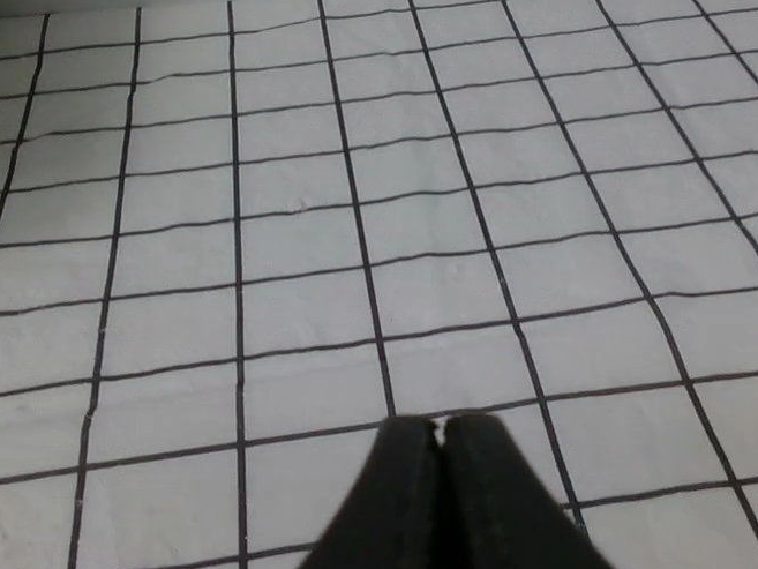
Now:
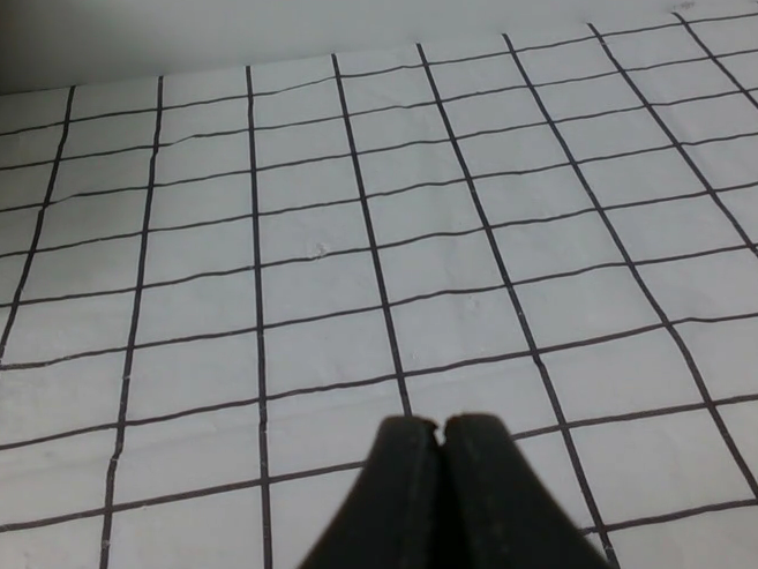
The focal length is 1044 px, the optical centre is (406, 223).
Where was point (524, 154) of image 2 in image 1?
[511, 110]
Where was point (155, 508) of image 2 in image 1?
[129, 468]
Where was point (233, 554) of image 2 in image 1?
[207, 518]
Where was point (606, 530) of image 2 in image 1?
[579, 507]
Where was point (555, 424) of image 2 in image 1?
[533, 397]
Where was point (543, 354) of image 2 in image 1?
[524, 324]
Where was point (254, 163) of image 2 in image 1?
[235, 107]
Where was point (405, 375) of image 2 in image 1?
[384, 340]
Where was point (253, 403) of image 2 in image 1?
[230, 363]
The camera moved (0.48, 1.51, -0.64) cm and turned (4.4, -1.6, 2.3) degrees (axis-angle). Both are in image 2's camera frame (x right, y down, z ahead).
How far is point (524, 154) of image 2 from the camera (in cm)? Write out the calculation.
Same point in image 1: (511, 110)
Lens distortion: small
Corrected for the turn = (511, 110) rotated by (-4.4, 1.6, -2.3) degrees = (537, 186)
Disparity in y = 186 − 154 = 32 px
Pixels from centre = 186 − 223 = -37 px
Depth = (focal length × move down − pixels from centre × move ahead) / disparity = (1044 × 1.51 − (-37) × (-0.64)) / 32 = (1576.44 − 23.68) / 32 = 1552.76 / 32 = 48.5 cm
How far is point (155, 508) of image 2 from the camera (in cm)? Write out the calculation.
Same point in image 1: (129, 468)
Lens distortion: small
Corrected for the turn = (129, 468) rotated by (-4.4, 1.6, -2.3) degrees = (166, 563)
Disparity in y = 563 − 508 = 55 px
Pixels from centre = 563 − 223 = 340 px
Depth = (focal length × move down − pixels from centre × move ahead) / disparity = (1044 × 1.51 − 340 × (-0.64)) / 55 = (1576.44 − (-217.6)) / 55 = 1794.04 / 55 = 32.6 cm
